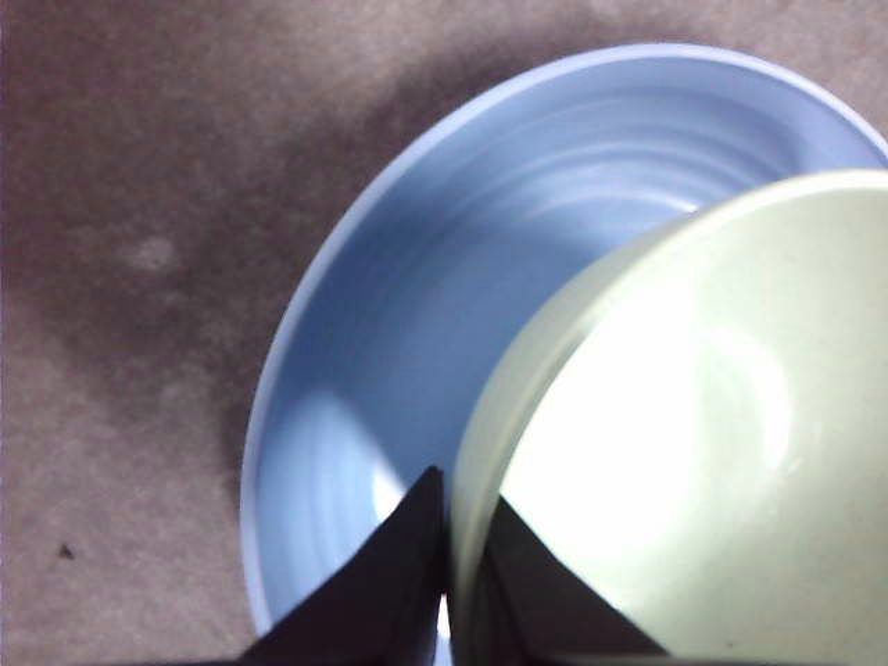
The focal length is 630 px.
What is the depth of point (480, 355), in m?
0.159
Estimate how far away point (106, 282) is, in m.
0.139
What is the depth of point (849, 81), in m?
0.188
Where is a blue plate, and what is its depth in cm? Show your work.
Position in the image: (597, 146)
Endpoints: (246, 455), (770, 64)
Size in the image = sqrt((770 - 246)^2 + (455 - 64)^2) = 654 px
Actual size: about 15.0 cm
Distance = focal length * actual size / size in the image = 630 * 15.0 / 654 = 14.4 cm
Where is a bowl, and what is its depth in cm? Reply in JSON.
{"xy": [680, 423], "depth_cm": 16.7}
